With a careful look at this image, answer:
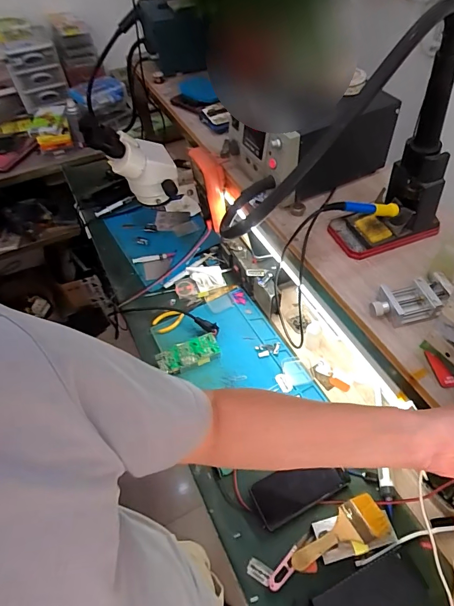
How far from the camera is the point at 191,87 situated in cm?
97.0

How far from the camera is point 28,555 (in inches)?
8.04

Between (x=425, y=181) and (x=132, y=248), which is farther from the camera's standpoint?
(x=132, y=248)

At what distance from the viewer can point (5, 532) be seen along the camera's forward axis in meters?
0.200

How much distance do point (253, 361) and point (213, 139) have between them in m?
0.501

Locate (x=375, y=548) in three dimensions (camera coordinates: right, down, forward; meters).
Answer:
(0.235, 0.386, 0.594)

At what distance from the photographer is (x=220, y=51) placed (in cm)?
99.2

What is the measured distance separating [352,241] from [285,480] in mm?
435

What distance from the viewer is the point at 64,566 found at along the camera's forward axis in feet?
0.715

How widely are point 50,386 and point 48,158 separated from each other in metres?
1.298

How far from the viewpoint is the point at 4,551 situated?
7.77 inches

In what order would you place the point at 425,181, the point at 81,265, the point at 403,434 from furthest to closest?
the point at 81,265, the point at 425,181, the point at 403,434

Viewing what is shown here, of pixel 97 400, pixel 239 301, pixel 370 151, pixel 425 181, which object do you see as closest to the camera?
pixel 97 400

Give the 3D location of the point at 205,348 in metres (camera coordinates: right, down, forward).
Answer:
(-0.045, 0.099, 0.838)

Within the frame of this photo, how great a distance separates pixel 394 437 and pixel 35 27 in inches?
66.05

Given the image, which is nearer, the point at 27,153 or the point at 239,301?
the point at 239,301

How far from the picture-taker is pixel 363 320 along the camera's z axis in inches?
20.75

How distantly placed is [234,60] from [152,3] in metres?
0.264

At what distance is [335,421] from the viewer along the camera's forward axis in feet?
1.239

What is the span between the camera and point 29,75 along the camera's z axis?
1.327 metres

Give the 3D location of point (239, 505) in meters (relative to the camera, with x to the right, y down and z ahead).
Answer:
(0.024, 0.347, 0.662)

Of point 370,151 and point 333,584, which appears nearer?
point 333,584

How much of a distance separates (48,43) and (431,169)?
1.346 m
